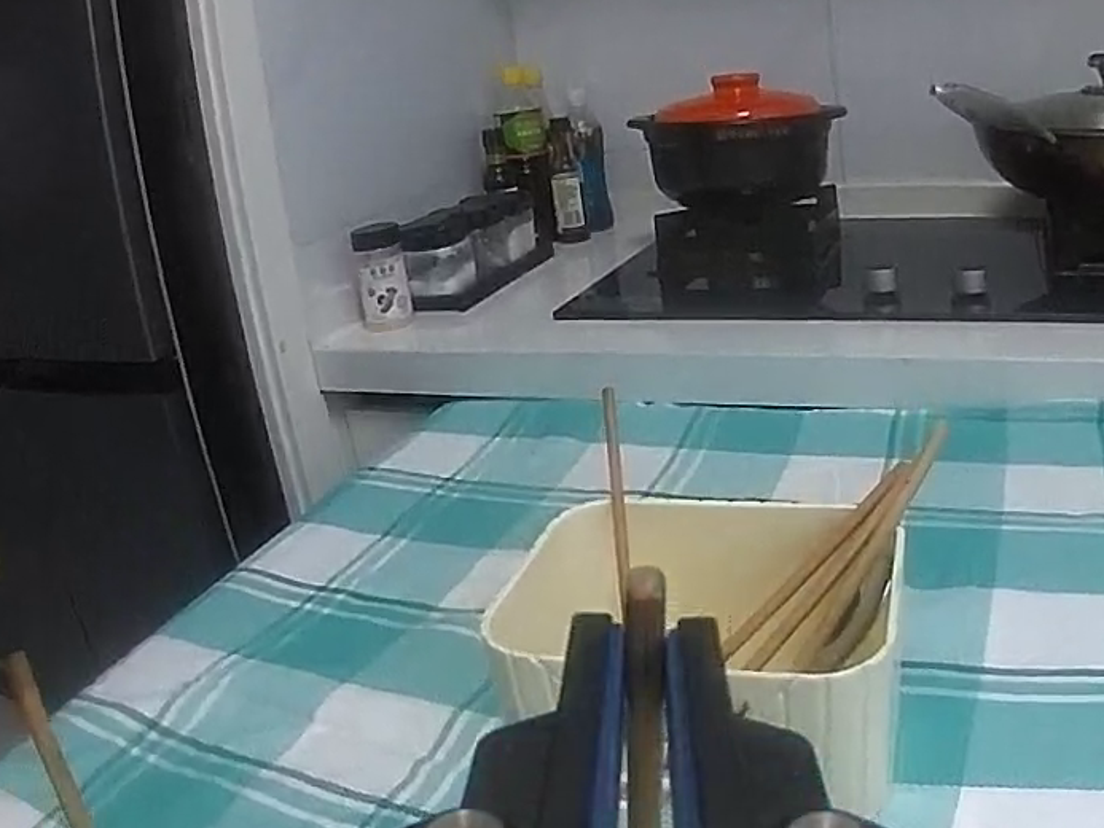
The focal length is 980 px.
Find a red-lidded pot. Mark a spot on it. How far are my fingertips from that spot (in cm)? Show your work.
Where the fingertips would meet: at (645, 652), depth ≈ 12.9 cm
Red-lidded pot: at (747, 145), depth ≈ 101.2 cm
Forward = object depth - fingertip depth = 101.2 - 12.9 = 88.3 cm
Right of the fingertips ≈ 11.6 cm
Down from the fingertips ≈ -28.7 cm
Straight-line distance = √(forward² + right² + down²) = √(88.3² + 11.6² + (-28.7)²) = 93.6 cm
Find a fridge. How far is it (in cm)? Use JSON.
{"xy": [31, 319], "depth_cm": 111.5}
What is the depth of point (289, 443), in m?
0.99
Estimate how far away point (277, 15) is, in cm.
92.0
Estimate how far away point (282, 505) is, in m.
1.01
